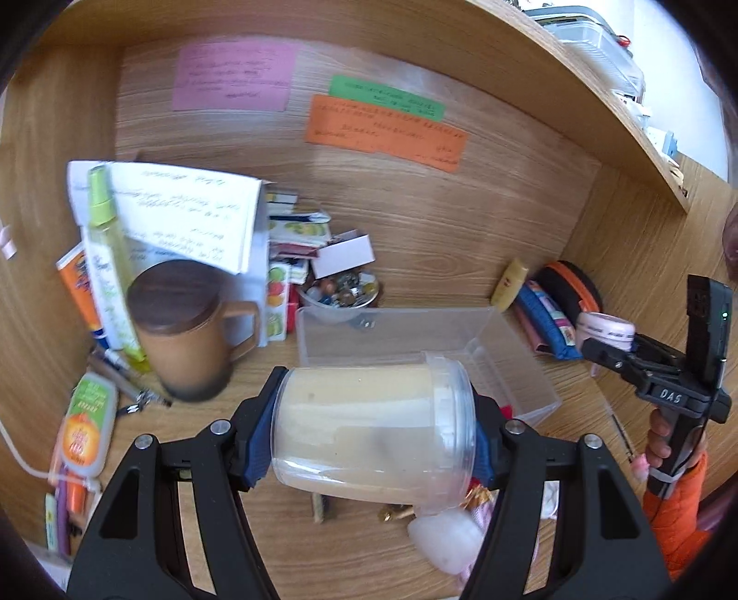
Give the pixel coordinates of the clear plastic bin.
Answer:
(507,364)

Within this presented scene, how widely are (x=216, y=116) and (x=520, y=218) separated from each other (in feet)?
1.59

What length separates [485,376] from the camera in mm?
354

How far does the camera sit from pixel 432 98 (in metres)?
0.28

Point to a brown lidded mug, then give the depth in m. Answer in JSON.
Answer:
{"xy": [184, 327], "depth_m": 0.178}

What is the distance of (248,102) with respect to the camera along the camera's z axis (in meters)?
0.25

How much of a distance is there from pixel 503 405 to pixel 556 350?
0.15m

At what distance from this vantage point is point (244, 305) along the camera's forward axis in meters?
0.24

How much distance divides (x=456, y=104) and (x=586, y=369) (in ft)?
1.68

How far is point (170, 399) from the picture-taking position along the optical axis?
226 mm

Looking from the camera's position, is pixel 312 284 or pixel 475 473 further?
pixel 312 284

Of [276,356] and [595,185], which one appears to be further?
[595,185]

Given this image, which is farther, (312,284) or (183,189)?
(312,284)

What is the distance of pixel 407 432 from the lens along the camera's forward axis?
3.10 inches

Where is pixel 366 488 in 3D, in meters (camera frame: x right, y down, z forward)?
(-0.001, 0.061, 0.076)

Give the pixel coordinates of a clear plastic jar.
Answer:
[373,420]

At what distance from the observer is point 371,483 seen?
0.248 feet

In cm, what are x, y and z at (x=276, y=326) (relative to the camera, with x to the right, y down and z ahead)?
(-10.6, 3.2, 31.5)

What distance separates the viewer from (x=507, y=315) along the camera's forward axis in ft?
1.63

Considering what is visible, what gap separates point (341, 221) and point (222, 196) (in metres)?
0.23
